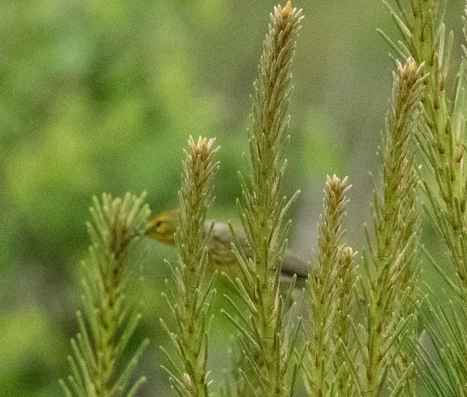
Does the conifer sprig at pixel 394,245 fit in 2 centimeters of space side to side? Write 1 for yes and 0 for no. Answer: 0
